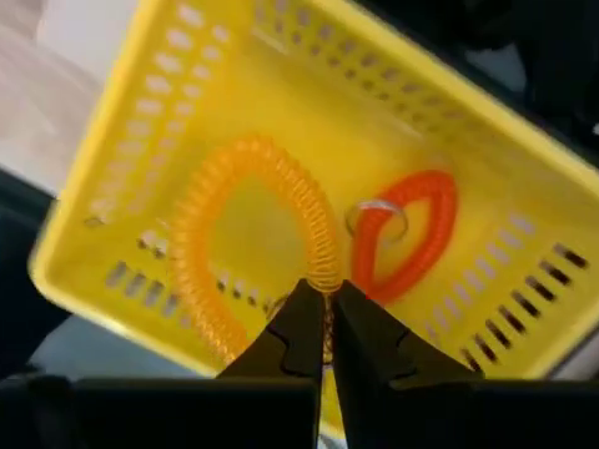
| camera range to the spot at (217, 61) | 14.3 cm |
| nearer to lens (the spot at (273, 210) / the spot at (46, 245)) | the spot at (46, 245) |
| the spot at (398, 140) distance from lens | 16.0 cm |
